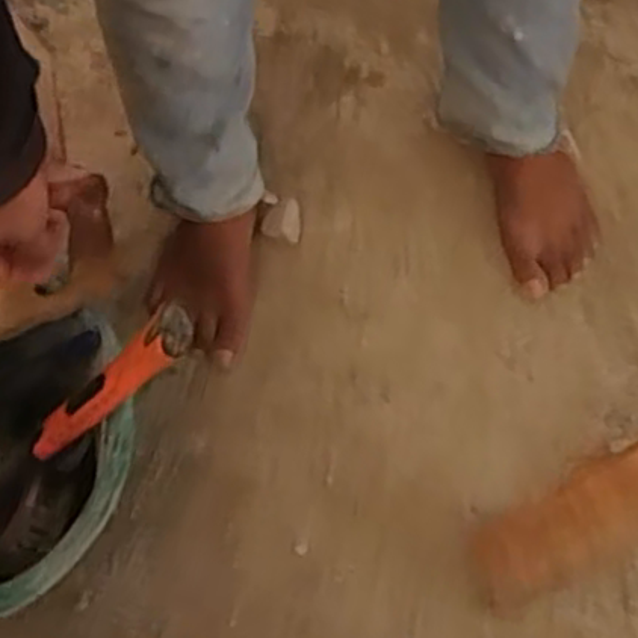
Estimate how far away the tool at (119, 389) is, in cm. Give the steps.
Edges: (36, 459), (186, 313)
Actual size parallel to the image plane ≈ 14.6 cm
Apparent size = sqrt((186 - 36)^2 + (459 - 313)^2) = 209 px
Focal length ≈ 980 px
Depth = focal length * actual size / apparent size = 980 * 14.6 / 209 = 68.5 cm
